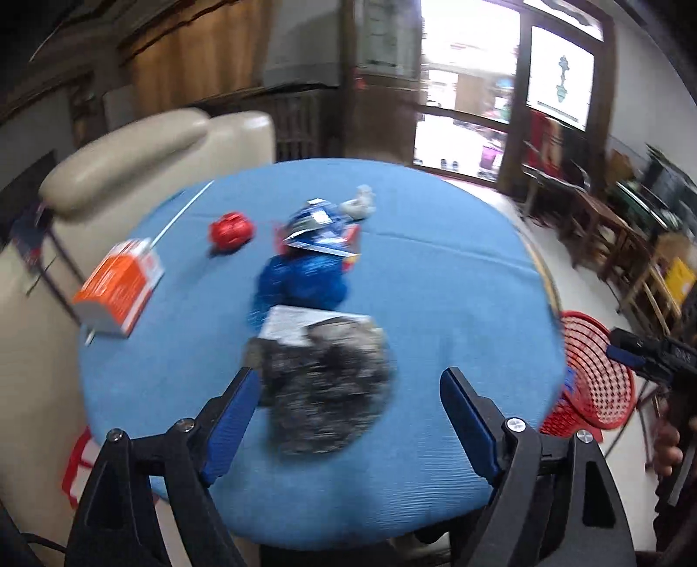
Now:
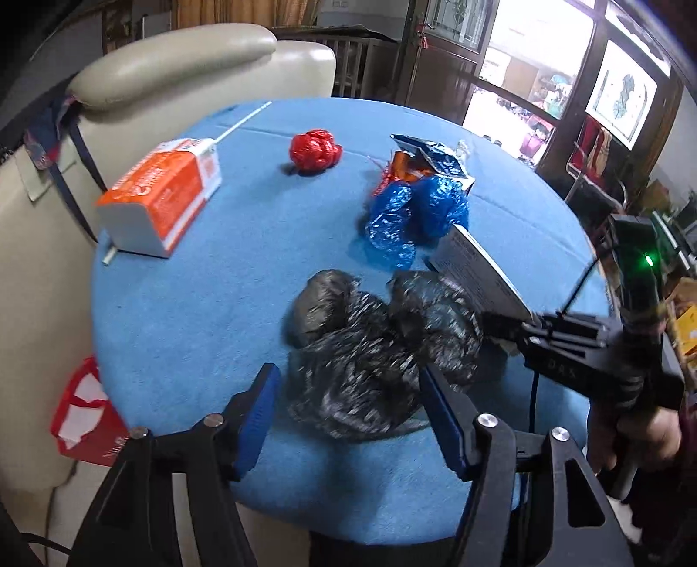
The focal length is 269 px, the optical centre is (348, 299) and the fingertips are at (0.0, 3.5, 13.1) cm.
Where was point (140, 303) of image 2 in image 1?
[113, 372]
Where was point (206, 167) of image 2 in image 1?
[147, 263]
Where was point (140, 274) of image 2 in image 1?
[111, 350]
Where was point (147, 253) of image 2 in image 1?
[114, 333]
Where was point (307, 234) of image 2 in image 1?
[233, 306]
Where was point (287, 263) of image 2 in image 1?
[221, 330]
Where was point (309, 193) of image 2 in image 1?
[231, 269]
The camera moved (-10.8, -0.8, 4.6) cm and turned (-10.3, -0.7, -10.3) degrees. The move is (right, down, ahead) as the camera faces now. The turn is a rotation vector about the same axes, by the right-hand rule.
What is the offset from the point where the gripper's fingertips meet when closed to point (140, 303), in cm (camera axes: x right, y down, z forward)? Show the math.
Same point in image 1: (113, 372)
Lens distortion: too large to triangulate
Estimated depth: about 19.2 cm
Right of the camera: about -19.0 cm
Down from the camera: about 0.4 cm
Offset = (right, down, depth) - fingertips = (-19.0, 0.4, 19.2) - (0.0, 3.5, 13.1) = (-19.0, -3.1, 6.1) cm
If I closed now, would that point be between the fingertips? no
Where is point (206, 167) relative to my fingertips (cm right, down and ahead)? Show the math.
Same point in image 1: (147, 263)
Lens distortion: too large to triangulate
Estimated depth: about 24.6 cm
Right of the camera: about -16.1 cm
Down from the camera: about -14.9 cm
Offset = (right, down, depth) - fingertips = (-16.1, -14.9, 24.6) - (0.0, 3.5, 13.1) = (-16.1, -18.4, 11.5) cm
If I closed now, would that point be between the fingertips? no
